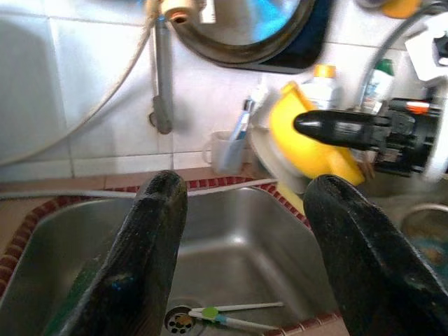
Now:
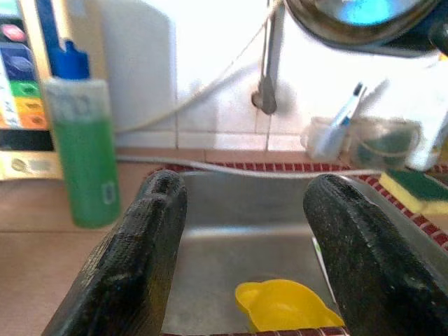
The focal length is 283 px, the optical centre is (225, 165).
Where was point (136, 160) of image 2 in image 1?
[19, 196]
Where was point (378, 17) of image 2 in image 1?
[254, 39]
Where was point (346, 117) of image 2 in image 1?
[241, 130]
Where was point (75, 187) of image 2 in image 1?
out of view
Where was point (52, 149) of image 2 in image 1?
out of view
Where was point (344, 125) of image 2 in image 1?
[240, 139]
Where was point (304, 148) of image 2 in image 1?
[208, 164]
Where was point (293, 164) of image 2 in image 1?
[198, 181]
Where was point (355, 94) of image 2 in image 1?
[244, 108]
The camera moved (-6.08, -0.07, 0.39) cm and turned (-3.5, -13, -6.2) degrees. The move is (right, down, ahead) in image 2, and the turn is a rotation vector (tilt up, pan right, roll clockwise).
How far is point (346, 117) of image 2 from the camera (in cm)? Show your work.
In image 1: (241, 130)
Lens distortion: small
Without the rotation = (241, 130) rotated by (3.5, 13, 6.2) degrees = (313, 116)
Shift in x = 313 − 346 = -33 px
Pixels from centre = 313 − 225 = 88 px
Depth = (focal length × move right − pixels from centre × move ahead) / shift = (283 × (-6.08) − 88 × 0.39) / (-33) = (-1720.64 − 34.32) / (-33) = -1754.96 / (-33) = 53.2 cm
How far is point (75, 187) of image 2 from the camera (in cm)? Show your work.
In image 1: out of view, so can't triangulate
Estimated depth ≈ 30.9 cm
